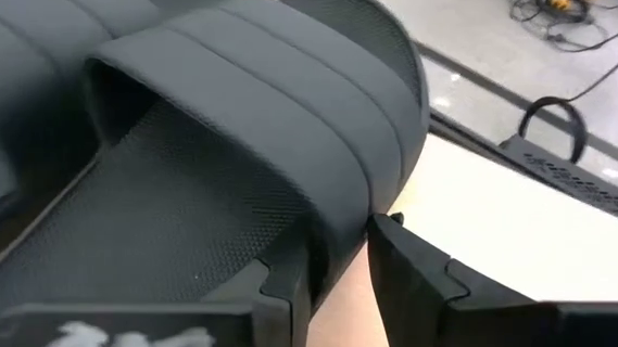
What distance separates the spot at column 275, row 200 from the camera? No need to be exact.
It's roughly 11 centimeters from the lens.
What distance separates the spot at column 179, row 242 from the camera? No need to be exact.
It's roughly 11 centimeters from the lens.
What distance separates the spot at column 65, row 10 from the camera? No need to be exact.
It's roughly 10 centimeters from the lens.
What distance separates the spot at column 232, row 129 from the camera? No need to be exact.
It's roughly 9 centimeters from the lens.
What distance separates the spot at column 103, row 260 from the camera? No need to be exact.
It's roughly 11 centimeters from the lens.
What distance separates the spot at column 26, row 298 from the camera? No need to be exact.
It's roughly 10 centimeters from the lens.
